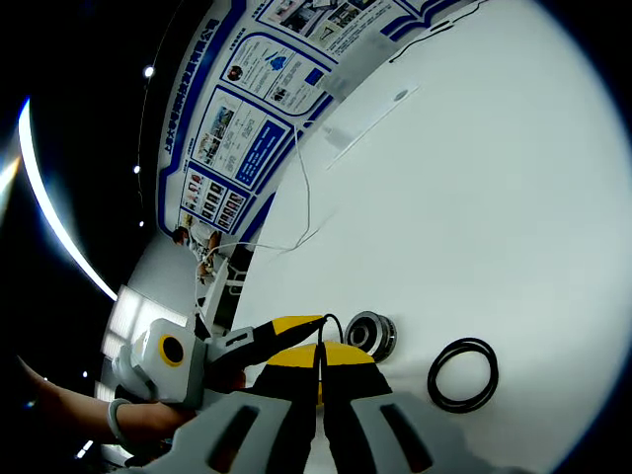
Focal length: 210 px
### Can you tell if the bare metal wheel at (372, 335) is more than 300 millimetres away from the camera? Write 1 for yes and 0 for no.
0

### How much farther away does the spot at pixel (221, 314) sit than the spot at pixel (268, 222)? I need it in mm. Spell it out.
one thousand two hundred forty-four millimetres

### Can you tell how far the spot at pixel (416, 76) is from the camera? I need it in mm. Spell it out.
three hundred nineteen millimetres

